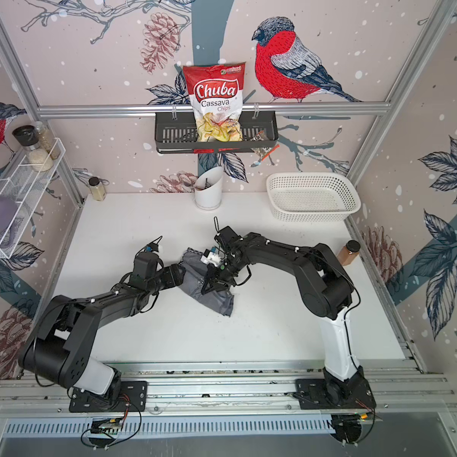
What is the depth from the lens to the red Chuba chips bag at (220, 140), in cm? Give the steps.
Opposite edges: (198, 141), (242, 140)
True size: about 14.1 cm
Size in the image = sqrt((242 - 198)^2 + (141 - 140)^2) = 44 px
Focal length: about 280 px
Distance from the camera = focal length * true size / size in the image = 280 * 14.1 / 44 = 89.7 cm
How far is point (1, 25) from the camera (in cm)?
75.9
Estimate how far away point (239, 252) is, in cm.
75.7
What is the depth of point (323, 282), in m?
0.557
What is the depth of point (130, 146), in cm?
109.8
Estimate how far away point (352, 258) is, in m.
0.977
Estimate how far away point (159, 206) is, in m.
1.245
